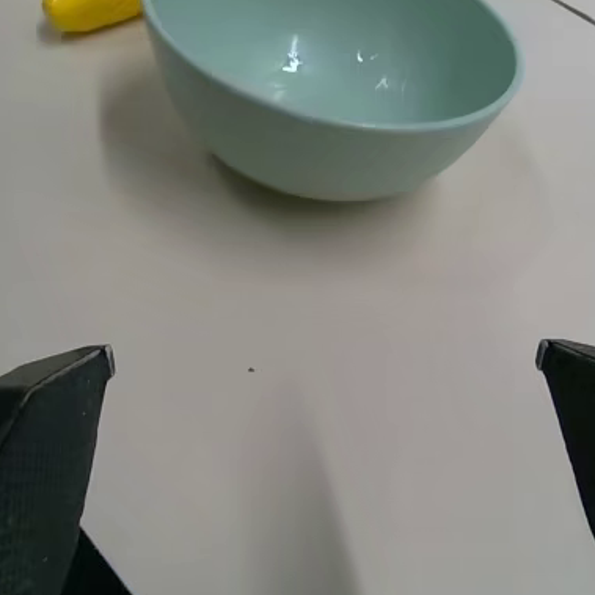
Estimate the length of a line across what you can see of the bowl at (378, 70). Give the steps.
True size ~ 12.5 cm
Edge pixels: (160, 70), (521, 70)
Size in pixels = 521 - 160 = 361 px
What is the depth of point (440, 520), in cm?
16.5
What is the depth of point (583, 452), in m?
0.090
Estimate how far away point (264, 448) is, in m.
0.172
